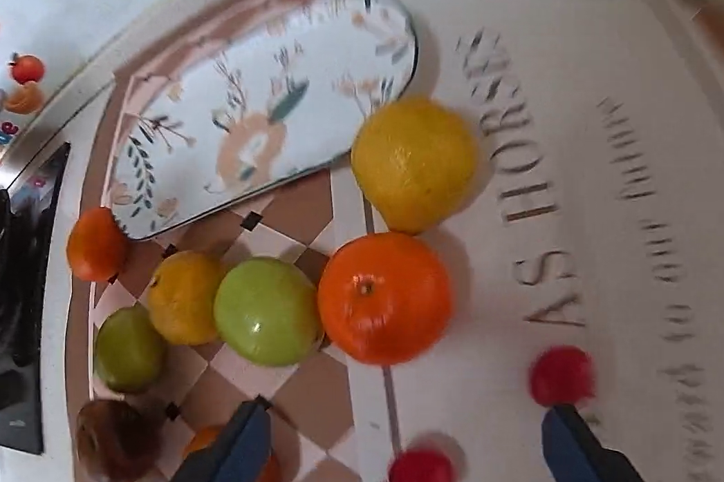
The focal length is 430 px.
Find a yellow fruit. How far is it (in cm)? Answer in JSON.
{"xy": [413, 155], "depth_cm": 17.6}
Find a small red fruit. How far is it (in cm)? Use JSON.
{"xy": [421, 476], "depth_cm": 18.0}
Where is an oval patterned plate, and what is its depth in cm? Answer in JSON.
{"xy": [260, 111], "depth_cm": 27.7}
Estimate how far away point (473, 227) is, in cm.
21.8
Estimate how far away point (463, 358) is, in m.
0.21
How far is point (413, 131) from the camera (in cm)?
17.7
